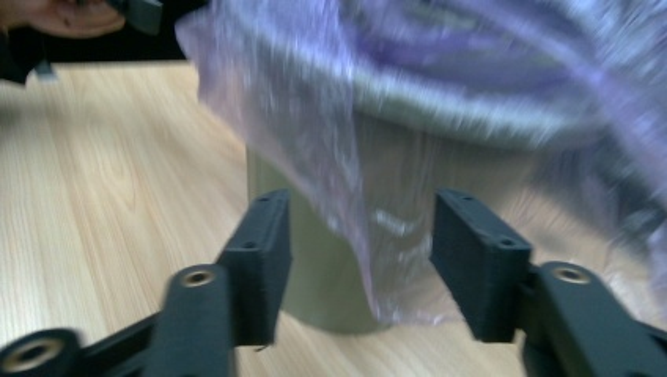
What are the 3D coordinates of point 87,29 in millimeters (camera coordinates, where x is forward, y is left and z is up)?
(305, 220, 145)

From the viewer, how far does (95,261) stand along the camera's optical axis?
0.850ft

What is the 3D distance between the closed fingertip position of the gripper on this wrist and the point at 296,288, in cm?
14.2

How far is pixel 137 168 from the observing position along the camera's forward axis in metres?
0.349

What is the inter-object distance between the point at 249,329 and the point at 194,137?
37.9 cm

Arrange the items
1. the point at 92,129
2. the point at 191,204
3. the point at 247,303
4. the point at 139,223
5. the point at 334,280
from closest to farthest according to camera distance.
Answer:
1. the point at 247,303
2. the point at 334,280
3. the point at 139,223
4. the point at 191,204
5. the point at 92,129

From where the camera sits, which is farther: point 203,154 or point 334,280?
point 203,154

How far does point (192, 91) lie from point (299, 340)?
39.4cm

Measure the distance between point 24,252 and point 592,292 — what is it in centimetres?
33.7

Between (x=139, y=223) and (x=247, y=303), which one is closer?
(x=247, y=303)

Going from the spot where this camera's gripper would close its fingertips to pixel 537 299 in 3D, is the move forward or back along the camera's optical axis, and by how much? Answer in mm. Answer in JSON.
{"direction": "back", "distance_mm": 45}

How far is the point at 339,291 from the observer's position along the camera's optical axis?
227 millimetres

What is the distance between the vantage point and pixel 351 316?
24.4cm

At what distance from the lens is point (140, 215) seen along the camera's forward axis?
30.1cm

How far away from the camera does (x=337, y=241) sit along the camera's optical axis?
7.88 inches

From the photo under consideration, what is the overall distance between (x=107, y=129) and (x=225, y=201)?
178mm

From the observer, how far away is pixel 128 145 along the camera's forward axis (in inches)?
14.75

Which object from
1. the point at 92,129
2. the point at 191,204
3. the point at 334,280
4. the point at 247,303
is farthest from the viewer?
the point at 92,129

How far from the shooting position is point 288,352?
0.783ft

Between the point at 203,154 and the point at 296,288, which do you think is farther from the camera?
the point at 203,154

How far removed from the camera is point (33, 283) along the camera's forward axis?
0.236 meters

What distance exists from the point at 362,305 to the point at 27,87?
0.479 meters

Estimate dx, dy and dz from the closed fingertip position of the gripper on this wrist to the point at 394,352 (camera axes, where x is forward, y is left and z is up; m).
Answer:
(0.143, -0.038, -0.115)

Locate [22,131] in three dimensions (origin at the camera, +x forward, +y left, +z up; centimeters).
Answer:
(35.4, 32.3, 6.1)

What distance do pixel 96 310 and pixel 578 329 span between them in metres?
0.275

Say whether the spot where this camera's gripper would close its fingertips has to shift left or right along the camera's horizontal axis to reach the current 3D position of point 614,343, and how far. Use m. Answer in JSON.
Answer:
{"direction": "right", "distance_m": 0.033}

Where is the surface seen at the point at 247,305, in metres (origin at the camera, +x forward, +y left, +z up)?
(0.073, 0.018, -0.025)
